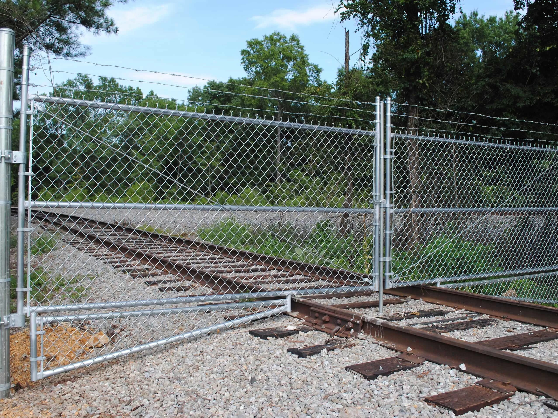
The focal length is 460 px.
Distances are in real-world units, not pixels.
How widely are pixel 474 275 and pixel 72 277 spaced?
6.75m

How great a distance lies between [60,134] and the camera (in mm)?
3697

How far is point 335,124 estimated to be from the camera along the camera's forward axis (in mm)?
14155

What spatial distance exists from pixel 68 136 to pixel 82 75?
101 cm

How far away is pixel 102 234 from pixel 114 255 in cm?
470

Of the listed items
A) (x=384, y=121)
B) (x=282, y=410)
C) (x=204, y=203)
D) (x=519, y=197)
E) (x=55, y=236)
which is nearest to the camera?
(x=282, y=410)

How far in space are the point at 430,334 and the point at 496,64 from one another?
1276cm

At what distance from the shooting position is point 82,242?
44.1ft

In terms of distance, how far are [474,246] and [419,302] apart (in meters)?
3.45

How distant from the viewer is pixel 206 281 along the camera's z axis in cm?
697

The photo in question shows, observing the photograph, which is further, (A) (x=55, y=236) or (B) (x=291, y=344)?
(A) (x=55, y=236)

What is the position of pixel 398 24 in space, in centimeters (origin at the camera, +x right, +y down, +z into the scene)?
(373, -575, 1433)

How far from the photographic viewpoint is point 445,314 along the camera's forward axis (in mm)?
5435

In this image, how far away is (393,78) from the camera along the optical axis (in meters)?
14.3

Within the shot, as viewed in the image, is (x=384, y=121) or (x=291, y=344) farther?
(x=384, y=121)

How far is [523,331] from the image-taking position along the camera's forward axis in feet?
15.7

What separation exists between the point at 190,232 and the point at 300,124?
12.3m

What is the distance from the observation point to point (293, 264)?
846 cm

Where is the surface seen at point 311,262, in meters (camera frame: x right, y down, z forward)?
(0.62, 1.04, 8.94)

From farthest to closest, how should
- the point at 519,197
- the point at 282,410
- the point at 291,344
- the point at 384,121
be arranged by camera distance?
1. the point at 384,121
2. the point at 519,197
3. the point at 291,344
4. the point at 282,410

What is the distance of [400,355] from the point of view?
386 centimetres

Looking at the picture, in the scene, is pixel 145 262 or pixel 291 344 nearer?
pixel 291 344

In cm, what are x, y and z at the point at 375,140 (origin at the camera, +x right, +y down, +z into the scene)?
(108, -77, 514)
